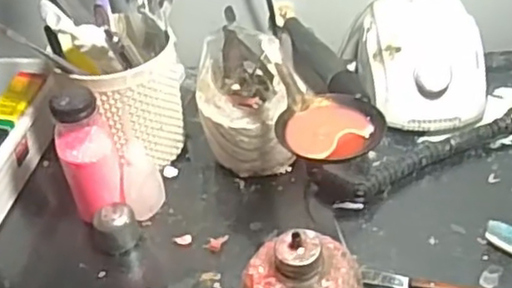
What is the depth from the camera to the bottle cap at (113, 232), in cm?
48.9
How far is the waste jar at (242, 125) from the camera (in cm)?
53.5
